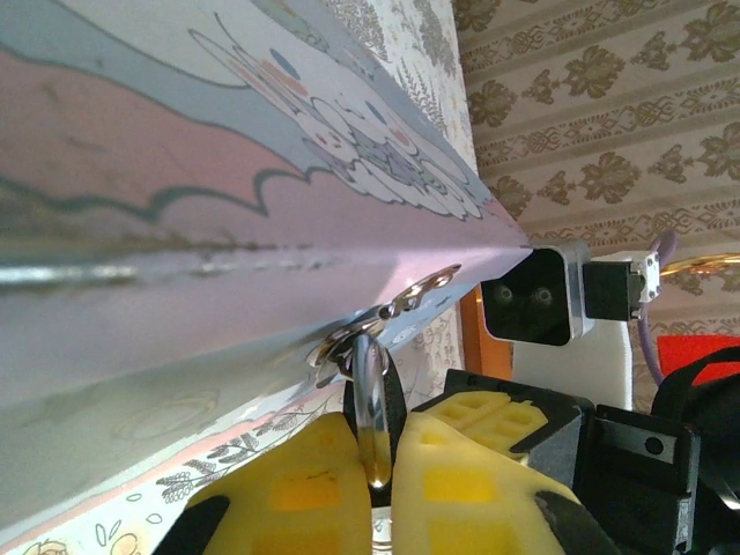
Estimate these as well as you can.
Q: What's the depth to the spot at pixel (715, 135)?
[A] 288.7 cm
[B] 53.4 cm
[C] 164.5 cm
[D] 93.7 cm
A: [B] 53.4 cm
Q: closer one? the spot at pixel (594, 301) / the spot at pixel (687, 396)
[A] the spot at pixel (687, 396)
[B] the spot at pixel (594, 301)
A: [B] the spot at pixel (594, 301)
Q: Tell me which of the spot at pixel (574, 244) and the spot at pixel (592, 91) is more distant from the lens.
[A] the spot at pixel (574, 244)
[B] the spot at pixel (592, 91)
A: [B] the spot at pixel (592, 91)
